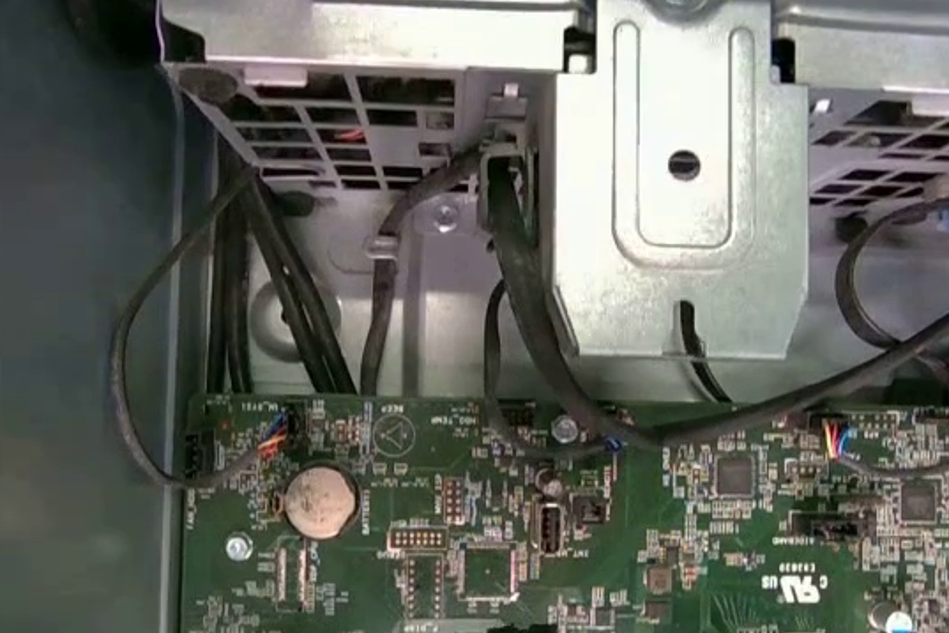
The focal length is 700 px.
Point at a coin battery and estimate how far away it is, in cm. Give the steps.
Pixel: (318, 499)
Opposite edges: (294, 527), (347, 474)
Apparent span = √((347 - 294)² + (527 - 474)²) = 75 px
Real span ≈ 2.1 cm
Depth = focal length · real span / apparent span = 700 · 2.1 / 75 = 19.6 cm
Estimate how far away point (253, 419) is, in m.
0.204
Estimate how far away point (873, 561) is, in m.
0.212
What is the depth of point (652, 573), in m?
0.206
